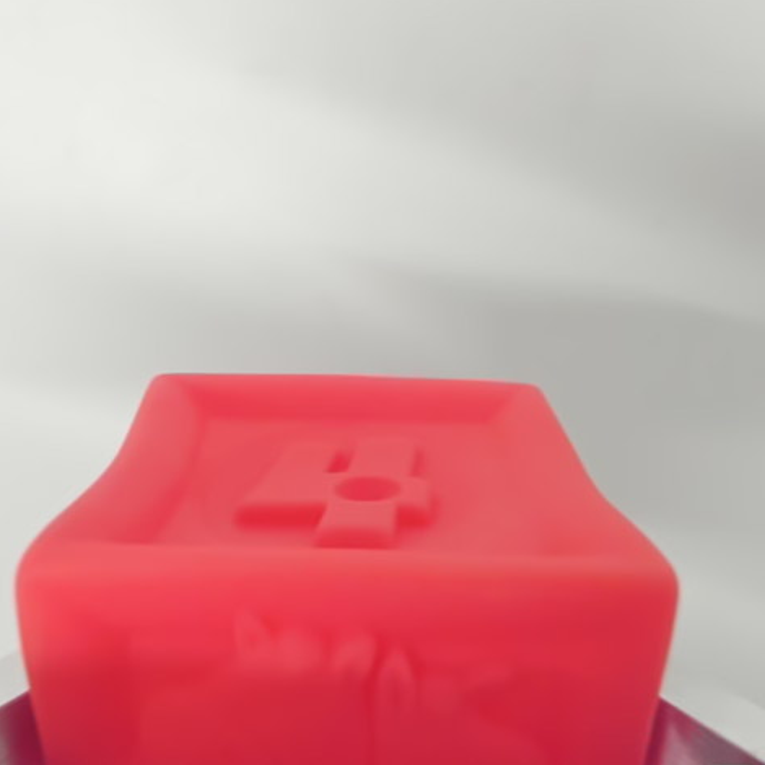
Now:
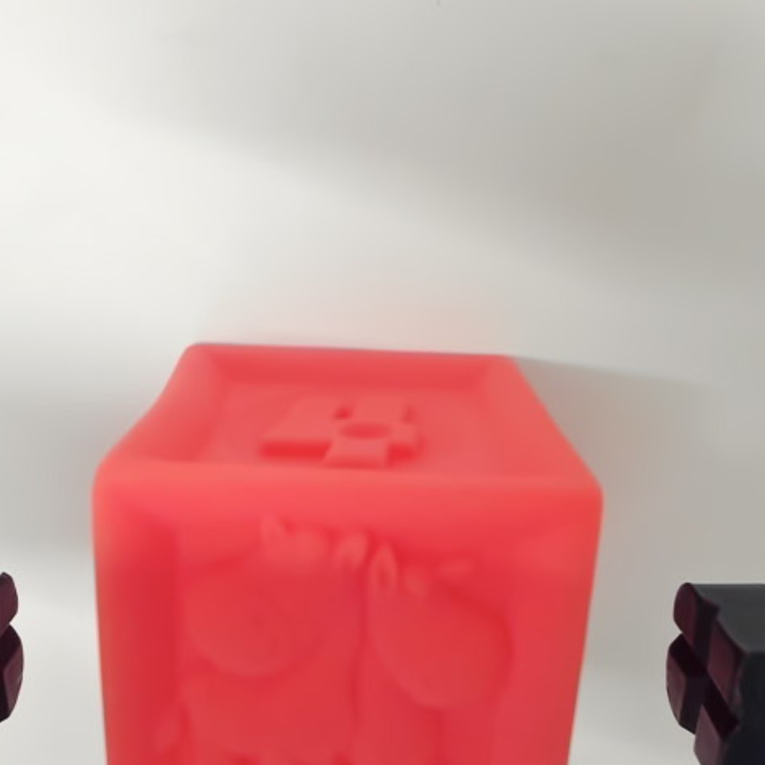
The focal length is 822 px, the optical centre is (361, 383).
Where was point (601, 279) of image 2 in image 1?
[521, 226]
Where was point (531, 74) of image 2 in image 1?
[473, 92]
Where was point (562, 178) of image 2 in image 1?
[494, 159]
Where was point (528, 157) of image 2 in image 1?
[472, 145]
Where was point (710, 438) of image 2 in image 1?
[596, 334]
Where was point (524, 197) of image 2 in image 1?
[470, 172]
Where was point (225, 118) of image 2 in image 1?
[277, 120]
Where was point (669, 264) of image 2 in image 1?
[565, 216]
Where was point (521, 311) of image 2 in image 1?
[469, 247]
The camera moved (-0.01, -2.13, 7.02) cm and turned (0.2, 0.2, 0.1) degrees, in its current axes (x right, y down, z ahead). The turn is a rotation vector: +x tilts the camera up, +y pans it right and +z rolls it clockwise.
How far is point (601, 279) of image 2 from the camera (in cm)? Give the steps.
Match in image 1: (521, 226)
Lens distortion: small
Without the rotation = (521, 226) rotated by (-0.2, -0.2, -0.1) degrees = (518, 229)
Parallax in x = 518 - 601 = -83 px
Pixels from centre = 518 - 361 = 157 px
Depth = (focal length * move right - pixels from centre * move ahead) / parallax = (822 * (-0.01) - 157 * 7.02) / (-83) = (-8.22 - 1102.14) / (-83) = -1110.36 / (-83) = 13.4 cm
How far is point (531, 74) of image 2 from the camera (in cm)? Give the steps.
Match in image 1: (473, 92)
Lens distortion: small
Without the rotation = (473, 92) rotated by (-0.2, -0.2, -0.1) degrees = (469, 95)
Parallax in x = 469 - 531 = -62 px
Pixels from centre = 469 - 361 = 108 px
Depth = (focal length * move right - pixels from centre * move ahead) / parallax = (822 * (-0.01) - 108 * 7.02) / (-62) = (-8.22 - 758.16) / (-62) = -766.38 / (-62) = 12.4 cm
